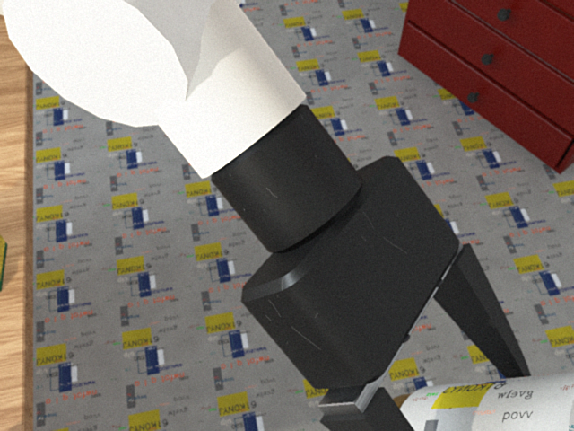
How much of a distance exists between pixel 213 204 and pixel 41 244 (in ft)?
1.358

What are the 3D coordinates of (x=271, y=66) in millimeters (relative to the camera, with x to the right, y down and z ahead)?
(-6, -56, 240)

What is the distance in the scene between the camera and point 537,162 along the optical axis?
164.9 centimetres

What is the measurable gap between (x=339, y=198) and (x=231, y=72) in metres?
0.062

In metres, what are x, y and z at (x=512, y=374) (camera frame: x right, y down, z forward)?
(0.110, 0.078, 0.313)

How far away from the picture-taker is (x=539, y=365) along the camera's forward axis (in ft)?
4.470

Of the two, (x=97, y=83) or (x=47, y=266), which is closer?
(x=97, y=83)

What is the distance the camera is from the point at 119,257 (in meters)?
1.490

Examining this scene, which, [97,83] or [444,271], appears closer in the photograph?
[97,83]

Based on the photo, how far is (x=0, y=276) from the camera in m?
0.697

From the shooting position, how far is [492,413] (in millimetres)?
271

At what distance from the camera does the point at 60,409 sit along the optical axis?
1303 millimetres

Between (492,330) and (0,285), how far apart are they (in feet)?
1.856

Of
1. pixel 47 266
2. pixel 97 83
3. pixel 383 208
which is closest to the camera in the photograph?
pixel 97 83

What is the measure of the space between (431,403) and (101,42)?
0.709 ft

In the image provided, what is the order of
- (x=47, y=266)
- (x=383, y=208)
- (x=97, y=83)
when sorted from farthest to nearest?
(x=47, y=266) → (x=383, y=208) → (x=97, y=83)

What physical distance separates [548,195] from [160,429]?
1068 millimetres

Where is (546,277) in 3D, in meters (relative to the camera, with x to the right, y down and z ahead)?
(0.597, 0.141, 1.474)

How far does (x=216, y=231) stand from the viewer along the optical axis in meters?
1.530

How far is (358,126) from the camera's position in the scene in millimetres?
1707

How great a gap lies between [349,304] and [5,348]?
0.541 m

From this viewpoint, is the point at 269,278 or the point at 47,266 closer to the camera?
the point at 269,278

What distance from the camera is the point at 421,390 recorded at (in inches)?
12.80
